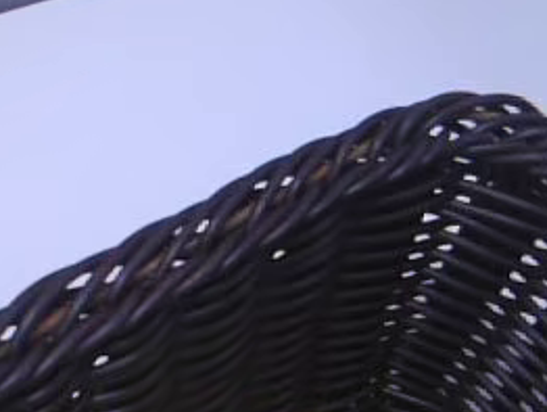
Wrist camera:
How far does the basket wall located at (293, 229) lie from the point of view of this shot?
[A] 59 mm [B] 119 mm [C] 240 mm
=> C
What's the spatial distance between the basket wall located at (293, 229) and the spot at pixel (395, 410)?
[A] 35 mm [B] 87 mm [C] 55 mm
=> B
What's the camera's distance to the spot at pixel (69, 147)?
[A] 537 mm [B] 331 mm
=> B
